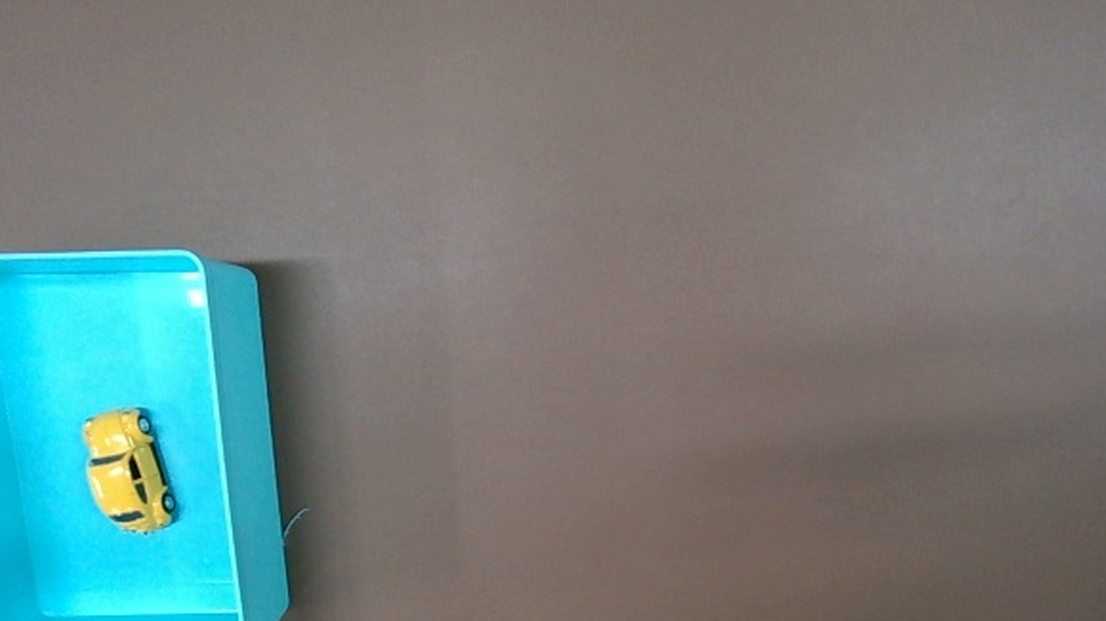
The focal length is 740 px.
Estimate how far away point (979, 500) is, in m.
0.660
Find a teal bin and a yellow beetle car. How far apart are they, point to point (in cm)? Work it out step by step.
Teal bin: at (155, 332), depth ≈ 62.1 cm
Yellow beetle car: at (134, 496), depth ≈ 61.0 cm
Difference in the image plane ≈ 13.8 cm
Depth difference = 62.1 - 61.0 = 1.1 cm
Straight-line distance = sqrt(difference in the image plane^2 + depth difference^2) = sqrt(13.8^2 + 1.1^2) = 13.8 cm
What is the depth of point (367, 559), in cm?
65.3
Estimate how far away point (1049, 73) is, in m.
0.606
